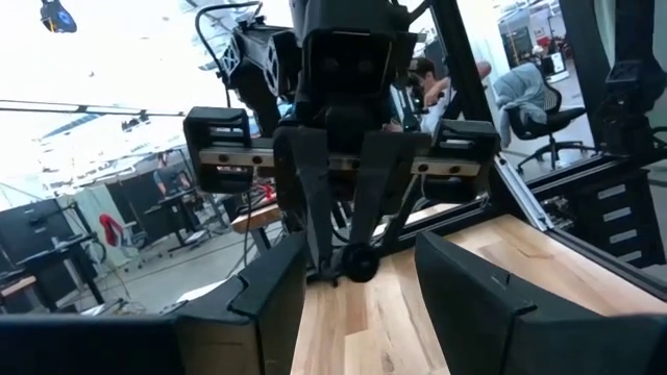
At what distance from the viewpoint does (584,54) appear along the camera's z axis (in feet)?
8.20

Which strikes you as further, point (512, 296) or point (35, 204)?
point (35, 204)

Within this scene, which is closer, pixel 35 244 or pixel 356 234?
pixel 356 234

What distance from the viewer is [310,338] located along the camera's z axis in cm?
46.5

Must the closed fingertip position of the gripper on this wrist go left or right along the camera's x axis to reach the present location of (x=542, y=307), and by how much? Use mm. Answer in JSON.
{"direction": "right", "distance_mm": 27}

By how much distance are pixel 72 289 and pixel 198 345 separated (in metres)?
4.60

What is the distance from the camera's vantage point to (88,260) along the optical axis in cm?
368.7

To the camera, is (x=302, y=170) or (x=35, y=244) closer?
(x=302, y=170)

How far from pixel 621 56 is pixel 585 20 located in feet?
7.87

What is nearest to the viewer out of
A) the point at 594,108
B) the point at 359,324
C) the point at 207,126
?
the point at 207,126

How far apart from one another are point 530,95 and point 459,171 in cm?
338.3

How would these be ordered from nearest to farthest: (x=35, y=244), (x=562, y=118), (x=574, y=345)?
(x=574, y=345) → (x=562, y=118) → (x=35, y=244)

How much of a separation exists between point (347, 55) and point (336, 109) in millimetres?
30

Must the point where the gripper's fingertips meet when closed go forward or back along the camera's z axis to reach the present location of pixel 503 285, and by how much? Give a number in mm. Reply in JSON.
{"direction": "back", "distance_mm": 41}

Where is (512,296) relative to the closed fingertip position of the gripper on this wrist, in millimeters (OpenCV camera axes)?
(24, 1, -45)

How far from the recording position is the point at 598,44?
2.34 m

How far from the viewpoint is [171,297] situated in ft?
10.76

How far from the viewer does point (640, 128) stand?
56.5cm

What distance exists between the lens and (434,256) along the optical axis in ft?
0.30

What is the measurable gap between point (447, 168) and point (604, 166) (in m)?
0.57

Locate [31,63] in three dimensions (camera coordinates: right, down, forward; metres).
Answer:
(-3.068, -1.285, 3.375)

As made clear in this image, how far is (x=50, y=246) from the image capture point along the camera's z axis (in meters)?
3.49

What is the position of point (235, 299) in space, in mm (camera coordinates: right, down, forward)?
(-19, 20, 63)

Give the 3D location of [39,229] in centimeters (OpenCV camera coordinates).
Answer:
(-307.3, 40.9, 345.9)

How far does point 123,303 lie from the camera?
3610mm

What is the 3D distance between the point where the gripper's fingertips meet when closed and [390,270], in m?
0.48

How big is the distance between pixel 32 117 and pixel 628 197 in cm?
501.5
